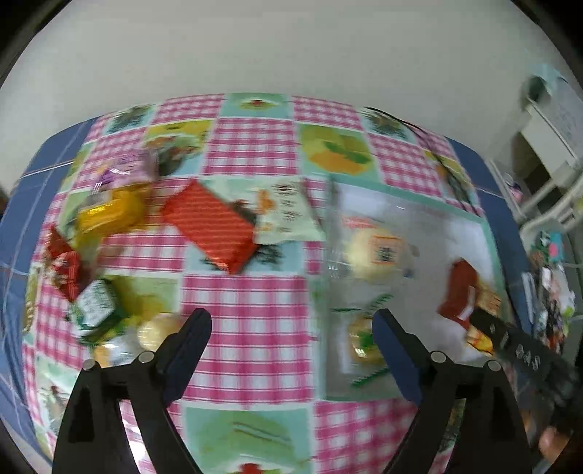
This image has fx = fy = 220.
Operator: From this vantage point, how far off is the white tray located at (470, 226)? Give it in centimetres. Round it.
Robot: ~28 cm
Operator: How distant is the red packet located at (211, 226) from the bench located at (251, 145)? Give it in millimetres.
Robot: ~134 mm
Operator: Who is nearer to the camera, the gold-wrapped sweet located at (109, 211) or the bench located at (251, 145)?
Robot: The gold-wrapped sweet
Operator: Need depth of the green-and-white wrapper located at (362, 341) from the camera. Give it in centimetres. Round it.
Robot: ~17 cm
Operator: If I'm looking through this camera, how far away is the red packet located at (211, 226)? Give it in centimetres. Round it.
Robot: ~21 cm
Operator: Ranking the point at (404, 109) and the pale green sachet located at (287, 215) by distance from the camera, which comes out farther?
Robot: The point at (404, 109)
